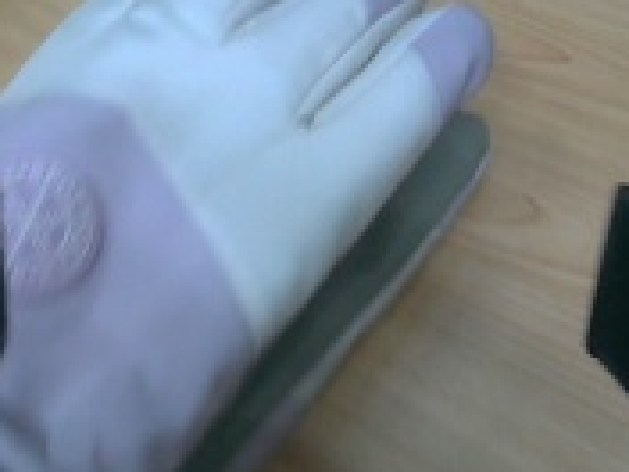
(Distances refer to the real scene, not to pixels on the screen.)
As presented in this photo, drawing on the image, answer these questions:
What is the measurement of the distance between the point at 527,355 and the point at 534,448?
0.080 ft

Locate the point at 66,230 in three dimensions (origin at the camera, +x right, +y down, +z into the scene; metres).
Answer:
(-0.050, -0.001, 0.151)

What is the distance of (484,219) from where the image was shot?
23.6cm

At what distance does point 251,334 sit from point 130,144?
4.8 cm

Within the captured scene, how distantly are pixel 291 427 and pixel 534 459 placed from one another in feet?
0.194

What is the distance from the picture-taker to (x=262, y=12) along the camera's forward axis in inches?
7.24

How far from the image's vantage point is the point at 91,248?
0.151 m

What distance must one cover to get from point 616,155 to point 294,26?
11.9 cm

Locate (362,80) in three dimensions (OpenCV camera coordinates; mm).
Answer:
(11, -35, 178)

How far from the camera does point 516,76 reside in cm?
26.6

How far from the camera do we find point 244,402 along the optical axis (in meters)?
0.181

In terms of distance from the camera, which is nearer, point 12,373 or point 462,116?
point 12,373

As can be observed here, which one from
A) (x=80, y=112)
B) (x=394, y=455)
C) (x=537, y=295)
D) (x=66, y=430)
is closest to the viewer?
(x=66, y=430)

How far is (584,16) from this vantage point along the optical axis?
0.281 m

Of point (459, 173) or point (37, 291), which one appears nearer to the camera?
point (37, 291)

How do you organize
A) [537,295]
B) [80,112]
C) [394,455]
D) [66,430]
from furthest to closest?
[537,295], [394,455], [80,112], [66,430]

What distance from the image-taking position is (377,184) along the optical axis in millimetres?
167

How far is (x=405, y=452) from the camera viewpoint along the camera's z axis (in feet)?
0.659

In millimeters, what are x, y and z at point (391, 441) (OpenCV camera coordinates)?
(19, 51, 202)

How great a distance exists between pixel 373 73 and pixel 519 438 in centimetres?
9.7

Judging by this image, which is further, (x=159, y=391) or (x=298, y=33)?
(x=298, y=33)

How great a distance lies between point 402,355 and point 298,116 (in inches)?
3.06

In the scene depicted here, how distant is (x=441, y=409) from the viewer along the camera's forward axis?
0.206 metres
